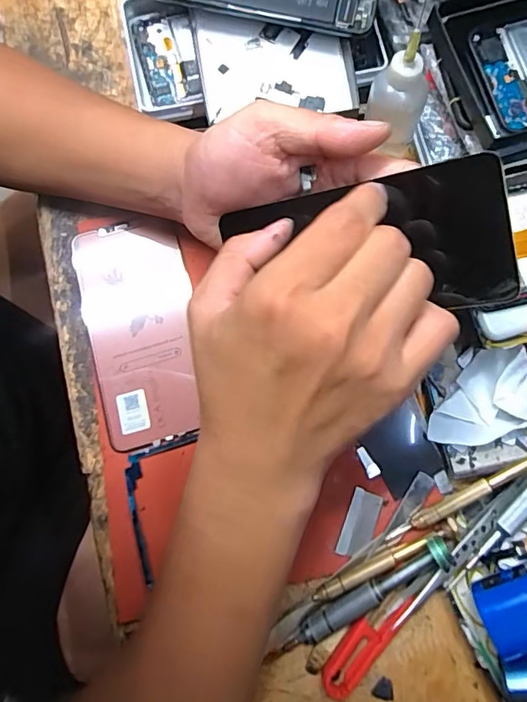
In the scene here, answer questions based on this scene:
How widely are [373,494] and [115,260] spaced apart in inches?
8.97

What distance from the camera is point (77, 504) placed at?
18.67 inches

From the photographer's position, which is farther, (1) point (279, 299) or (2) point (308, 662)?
(2) point (308, 662)

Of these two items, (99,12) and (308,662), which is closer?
(308,662)

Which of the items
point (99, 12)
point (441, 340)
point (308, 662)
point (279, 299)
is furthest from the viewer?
point (99, 12)

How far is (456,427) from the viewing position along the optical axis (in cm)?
31.3

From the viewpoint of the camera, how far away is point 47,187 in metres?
0.330

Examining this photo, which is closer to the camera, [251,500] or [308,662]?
[251,500]

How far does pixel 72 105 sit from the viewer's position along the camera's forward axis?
29.3 cm

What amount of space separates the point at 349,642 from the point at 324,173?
263 millimetres

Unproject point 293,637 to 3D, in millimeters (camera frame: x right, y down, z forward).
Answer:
(18, 159, 307)

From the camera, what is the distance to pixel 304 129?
0.231 metres

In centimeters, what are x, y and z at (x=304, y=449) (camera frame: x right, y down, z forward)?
(1.9, 4.1, 22.7)

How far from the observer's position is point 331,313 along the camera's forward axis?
19.8 cm

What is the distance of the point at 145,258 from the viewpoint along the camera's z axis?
34.2cm

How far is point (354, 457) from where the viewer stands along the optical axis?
322 mm

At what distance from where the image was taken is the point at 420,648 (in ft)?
1.013

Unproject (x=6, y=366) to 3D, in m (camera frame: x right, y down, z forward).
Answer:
(-0.210, 0.008, 0.425)

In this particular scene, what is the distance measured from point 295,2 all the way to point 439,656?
41.7 cm

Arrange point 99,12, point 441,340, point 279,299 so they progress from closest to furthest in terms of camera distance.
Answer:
point 279,299
point 441,340
point 99,12

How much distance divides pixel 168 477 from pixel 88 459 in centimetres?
5.4

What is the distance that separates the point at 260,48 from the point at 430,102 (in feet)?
0.421

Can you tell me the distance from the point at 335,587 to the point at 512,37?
1.158ft
